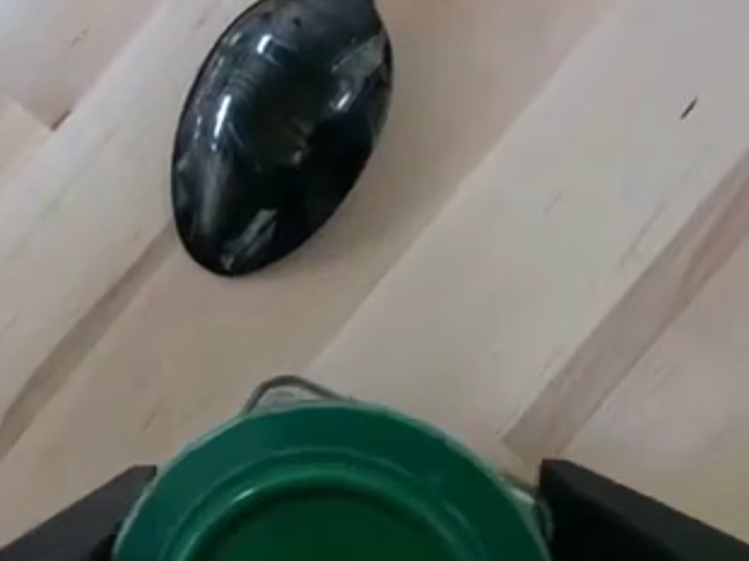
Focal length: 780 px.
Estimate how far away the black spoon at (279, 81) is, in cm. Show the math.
Actual size ≈ 4.1 cm
Edges: (211, 52), (381, 125)
Size in the image = √((381 - 211)² + (125 - 52)²) = 185 px
Depth = focal length × actual size / size in the image = 780 × 4.1 / 185 = 17.3 cm
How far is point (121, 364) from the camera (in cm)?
18.8
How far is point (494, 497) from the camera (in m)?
0.074
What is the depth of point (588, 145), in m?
0.176
